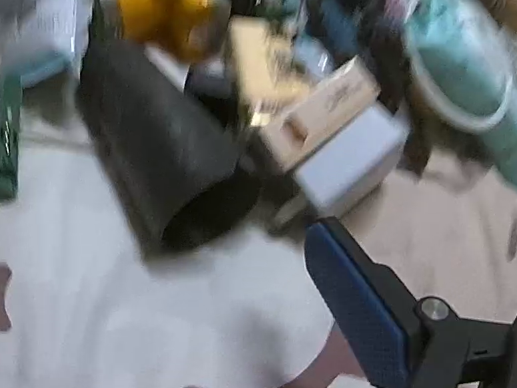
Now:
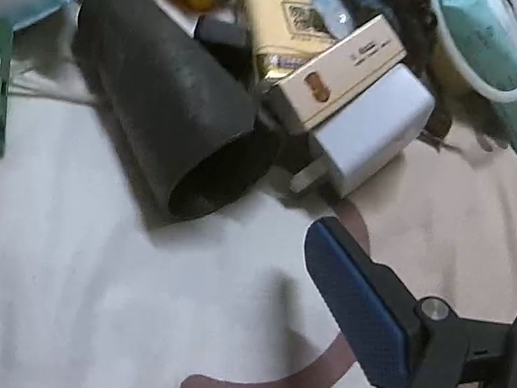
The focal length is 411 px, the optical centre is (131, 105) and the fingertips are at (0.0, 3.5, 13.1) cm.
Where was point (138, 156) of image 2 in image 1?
[135, 196]
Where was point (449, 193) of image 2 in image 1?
[428, 219]
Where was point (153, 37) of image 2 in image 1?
[147, 90]
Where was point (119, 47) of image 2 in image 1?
[117, 102]
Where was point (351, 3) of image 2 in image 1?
[331, 48]
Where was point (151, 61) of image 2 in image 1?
[146, 113]
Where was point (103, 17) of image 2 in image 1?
[102, 75]
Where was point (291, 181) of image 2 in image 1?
[274, 215]
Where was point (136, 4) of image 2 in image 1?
[132, 59]
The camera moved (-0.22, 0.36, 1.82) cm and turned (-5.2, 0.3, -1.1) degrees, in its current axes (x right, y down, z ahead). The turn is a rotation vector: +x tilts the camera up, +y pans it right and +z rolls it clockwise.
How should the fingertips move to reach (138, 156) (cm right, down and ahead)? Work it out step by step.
Same point in image 1: (135, 196)
Lens distortion: small
With the camera's turn undone = (135, 196) rotated by (5.2, -0.3, 1.1) degrees = (131, 158)
Shift in x = 131 - 138 = -7 px, too small to triangulate
Estimated depth ~ 13.2 cm
Right of the camera = (x - centre x) * depth / focal length = (138 - 131) * 13.2 / 411 = 0.2 cm
Down from the camera = (y - centre y) * depth / focal length = (156 - 105) * 13.2 / 411 = 1.6 cm
From the fingertips = (right, down, depth) - fingertips = (0.2, 1.6, 13.2) - (0.0, 3.5, 13.1) = (0.2, -1.9, 0.1) cm
Is that point where the fingertips would close? maybe
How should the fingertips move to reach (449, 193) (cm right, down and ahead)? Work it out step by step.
Same point in image 1: (428, 219)
Lens distortion: too large to triangulate
Estimated depth ~ 13.9 cm
Right of the camera ~ 14.1 cm
Down from the camera ~ 3.9 cm
From the fingertips = (right, down, depth) - fingertips = (14.1, 3.9, 13.9) - (0.0, 3.5, 13.1) = (14.1, 0.4, 0.8) cm
Is that point where the fingertips would close? no
